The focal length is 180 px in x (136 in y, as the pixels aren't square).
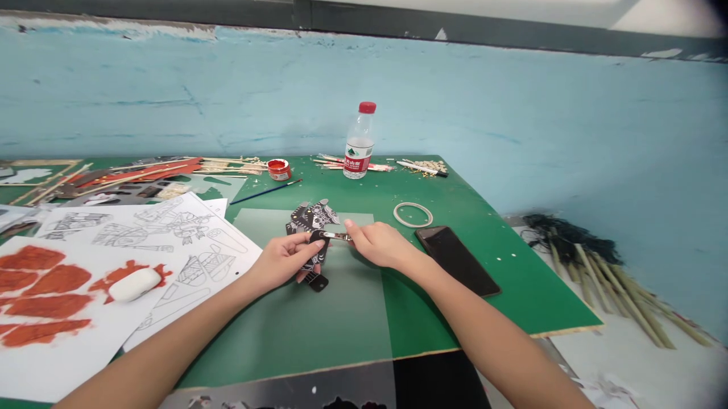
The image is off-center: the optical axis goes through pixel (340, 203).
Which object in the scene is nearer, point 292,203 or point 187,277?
point 187,277

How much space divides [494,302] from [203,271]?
0.517 metres

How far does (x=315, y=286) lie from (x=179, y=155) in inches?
24.13

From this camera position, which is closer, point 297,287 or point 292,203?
point 297,287

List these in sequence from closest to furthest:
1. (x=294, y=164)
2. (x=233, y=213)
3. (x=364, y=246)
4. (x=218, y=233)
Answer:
(x=364, y=246), (x=218, y=233), (x=233, y=213), (x=294, y=164)

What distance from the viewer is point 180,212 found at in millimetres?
379

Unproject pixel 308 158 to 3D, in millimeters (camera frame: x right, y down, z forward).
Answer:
(-98, -187, 554)

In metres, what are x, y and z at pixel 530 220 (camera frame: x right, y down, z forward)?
(1.452, 0.169, 1.358)

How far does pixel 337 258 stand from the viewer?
33.1 centimetres

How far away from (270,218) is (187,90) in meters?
0.418

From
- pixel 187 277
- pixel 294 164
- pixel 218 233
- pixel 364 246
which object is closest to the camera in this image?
pixel 364 246

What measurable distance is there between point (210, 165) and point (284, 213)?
0.305m

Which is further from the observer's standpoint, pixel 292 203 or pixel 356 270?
pixel 292 203

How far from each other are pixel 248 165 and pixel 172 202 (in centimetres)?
21.1

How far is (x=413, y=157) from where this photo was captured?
62.7 cm

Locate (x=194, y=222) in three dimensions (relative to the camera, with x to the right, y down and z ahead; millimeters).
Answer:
(-301, 52, 369)

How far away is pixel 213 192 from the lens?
1.424 feet

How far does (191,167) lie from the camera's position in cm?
47.6

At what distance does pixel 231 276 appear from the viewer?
299mm

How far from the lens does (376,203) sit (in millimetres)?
436

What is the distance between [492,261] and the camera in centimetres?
35.0

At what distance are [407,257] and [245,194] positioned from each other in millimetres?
397

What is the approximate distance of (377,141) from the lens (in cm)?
60.0
